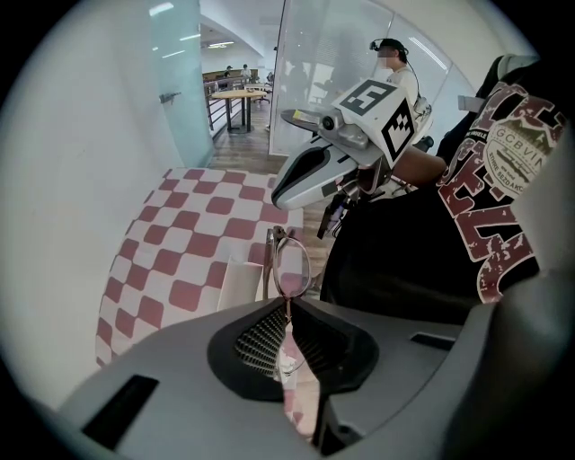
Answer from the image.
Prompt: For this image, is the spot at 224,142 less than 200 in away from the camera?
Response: Yep.

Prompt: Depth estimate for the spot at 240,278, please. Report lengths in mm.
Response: Maybe 290 mm.

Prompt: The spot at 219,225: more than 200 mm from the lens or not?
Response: Yep.

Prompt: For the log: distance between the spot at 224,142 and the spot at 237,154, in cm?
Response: Roughly 58.2 cm in a straight line.

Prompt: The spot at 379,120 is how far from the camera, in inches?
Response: It's 3.5 in away.

